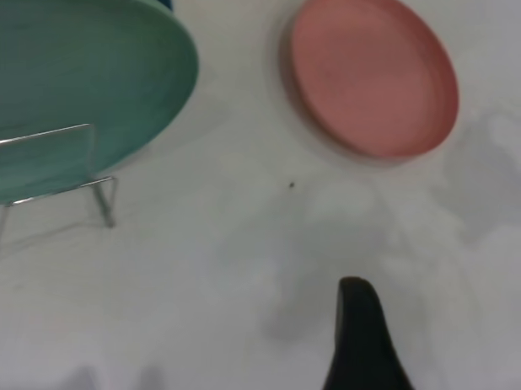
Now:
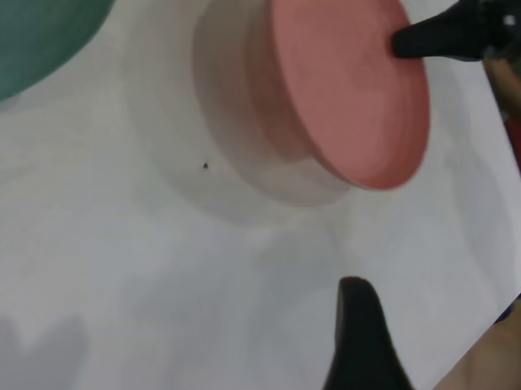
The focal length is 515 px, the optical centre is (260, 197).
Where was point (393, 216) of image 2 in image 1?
[481, 221]
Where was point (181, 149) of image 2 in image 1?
[272, 177]
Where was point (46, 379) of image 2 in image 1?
[182, 349]
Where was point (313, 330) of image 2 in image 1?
[402, 323]
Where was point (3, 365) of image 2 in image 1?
[152, 337]
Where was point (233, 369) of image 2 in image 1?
[328, 351]
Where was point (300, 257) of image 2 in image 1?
[385, 259]
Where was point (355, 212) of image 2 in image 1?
[439, 219]
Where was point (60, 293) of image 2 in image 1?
[188, 287]
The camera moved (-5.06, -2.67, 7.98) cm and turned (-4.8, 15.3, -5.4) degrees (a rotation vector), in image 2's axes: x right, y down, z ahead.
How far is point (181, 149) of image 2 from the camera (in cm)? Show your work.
Same point in image 1: (272, 177)
Lens distortion: small
With the camera's turn undone = (272, 177) rotated by (4.8, -15.3, 5.4) degrees = (136, 127)
Shift in x = 136 − 181 = -45 px
Pixels from centre = 136 − 260 = -124 px
Depth = (focal length × move right − pixels from centre × move ahead) / shift = (515 × (-5.06) − (-124) × 7.98) / (-45) = (-2605.9 − (-989.52)) / (-45) = -1616.38 / (-45) = 35.9 cm
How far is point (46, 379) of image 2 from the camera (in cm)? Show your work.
Same point in image 1: (182, 349)
Lens distortion: small
With the camera's turn undone = (182, 349) rotated by (4.8, -15.3, 5.4) degrees = (22, 298)
Shift in y = 298 − 379 = -81 px
Pixels from centre = 298 − 197 = 101 px
Depth = (focal length × move down − pixels from centre × move ahead) / shift = (515 × (-2.67) − 101 × 7.98) / (-81) = (-1375.05 − 805.98) / (-81) = -2181.03 / (-81) = 26.9 cm
